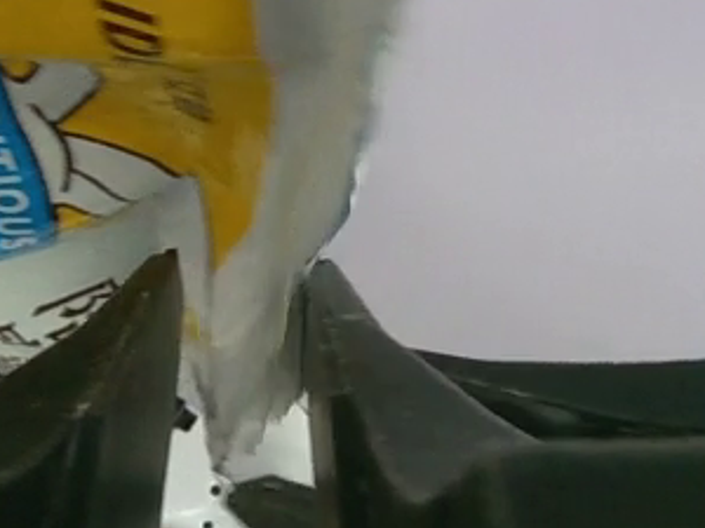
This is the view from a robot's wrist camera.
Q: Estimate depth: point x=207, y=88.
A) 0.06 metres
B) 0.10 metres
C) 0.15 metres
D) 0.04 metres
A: C
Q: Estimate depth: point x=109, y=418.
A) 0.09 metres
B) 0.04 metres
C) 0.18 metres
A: A
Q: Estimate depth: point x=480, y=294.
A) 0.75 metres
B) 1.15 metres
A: A
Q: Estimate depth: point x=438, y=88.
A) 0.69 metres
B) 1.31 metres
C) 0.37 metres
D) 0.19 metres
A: A
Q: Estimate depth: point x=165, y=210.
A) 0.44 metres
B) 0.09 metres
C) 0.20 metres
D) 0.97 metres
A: C
